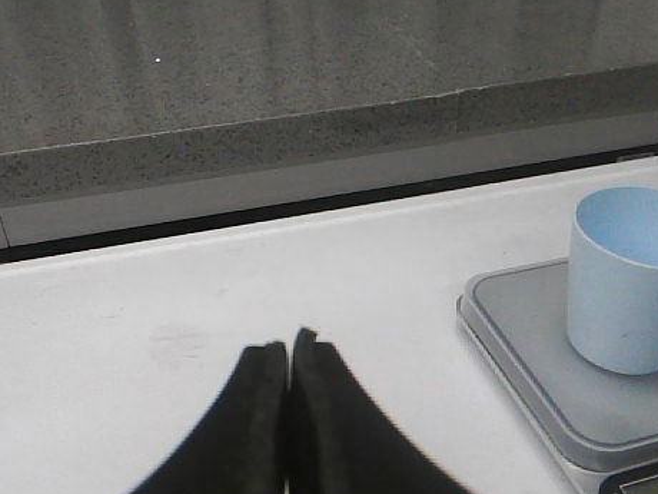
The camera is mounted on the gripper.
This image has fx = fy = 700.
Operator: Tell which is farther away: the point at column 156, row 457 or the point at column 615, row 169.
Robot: the point at column 615, row 169
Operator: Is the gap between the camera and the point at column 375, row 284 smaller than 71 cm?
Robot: yes
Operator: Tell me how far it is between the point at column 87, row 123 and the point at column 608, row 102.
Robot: 43.4 cm
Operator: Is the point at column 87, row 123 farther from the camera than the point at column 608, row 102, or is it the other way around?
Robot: the point at column 608, row 102
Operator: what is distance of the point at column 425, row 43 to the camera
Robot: 65.9 cm
